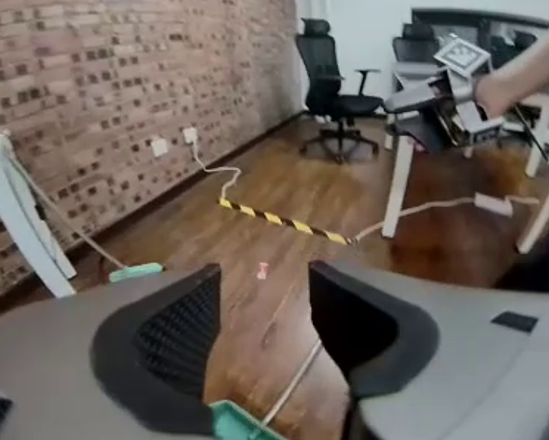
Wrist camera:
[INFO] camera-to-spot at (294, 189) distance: 4.6 ft.
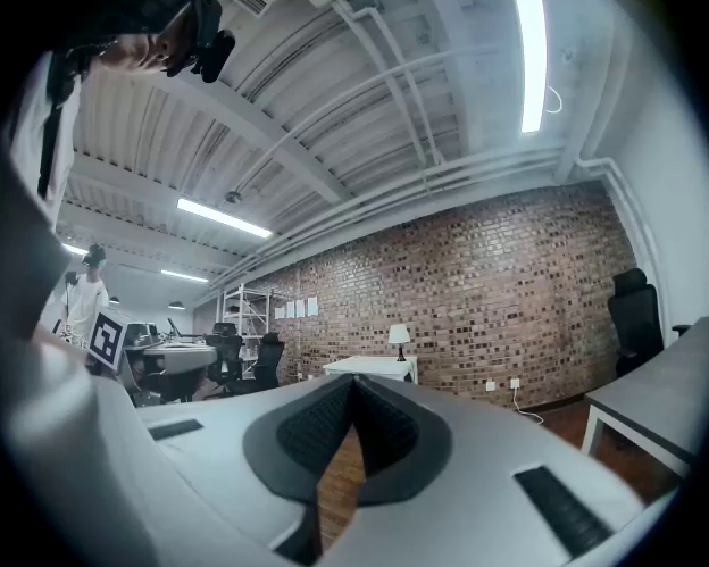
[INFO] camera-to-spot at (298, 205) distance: 7.5 ft.
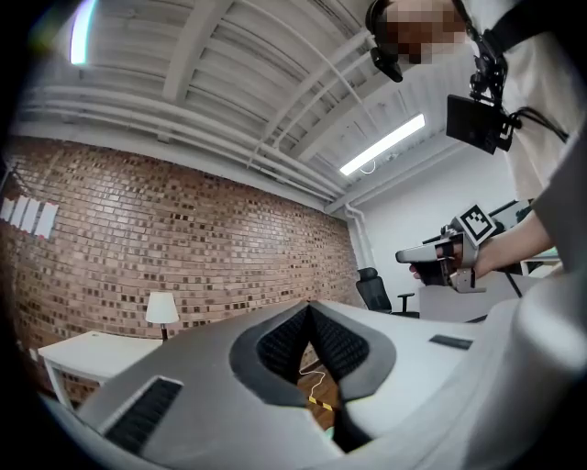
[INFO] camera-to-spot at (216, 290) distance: 3.3 ft.
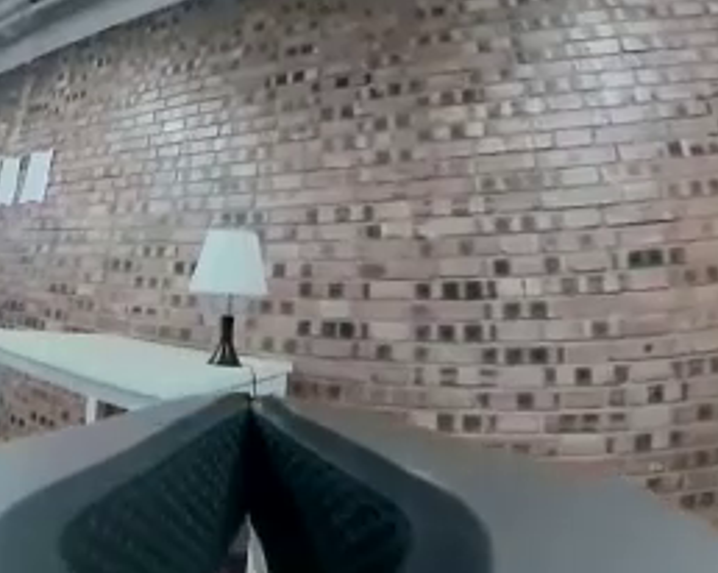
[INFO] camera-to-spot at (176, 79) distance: 4.9 ft.
